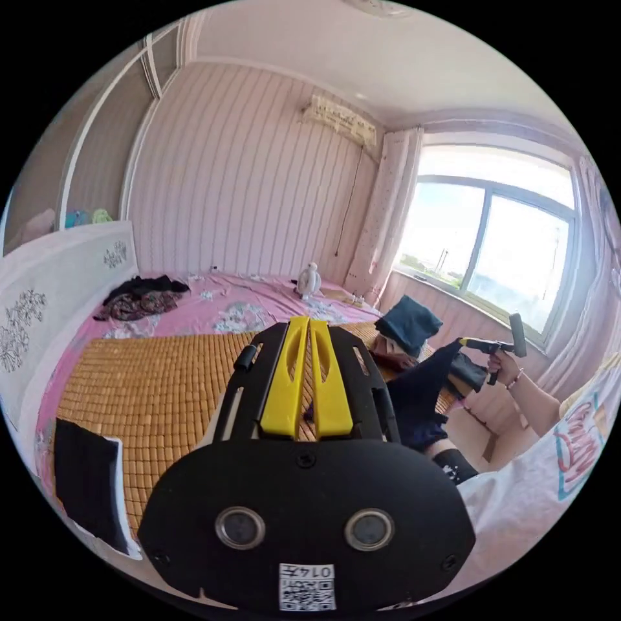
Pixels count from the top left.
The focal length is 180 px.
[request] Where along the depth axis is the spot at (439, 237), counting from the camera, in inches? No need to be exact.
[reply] Estimated at 60 inches.
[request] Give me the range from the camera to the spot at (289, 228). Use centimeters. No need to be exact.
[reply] 176 centimeters, roughly.
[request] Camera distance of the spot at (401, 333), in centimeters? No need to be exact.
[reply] It's about 76 centimeters away.
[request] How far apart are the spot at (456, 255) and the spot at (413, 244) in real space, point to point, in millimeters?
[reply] Close to 508 millimeters.
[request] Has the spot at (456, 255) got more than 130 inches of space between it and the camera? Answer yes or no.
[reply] no
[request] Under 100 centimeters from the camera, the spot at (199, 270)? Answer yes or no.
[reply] no
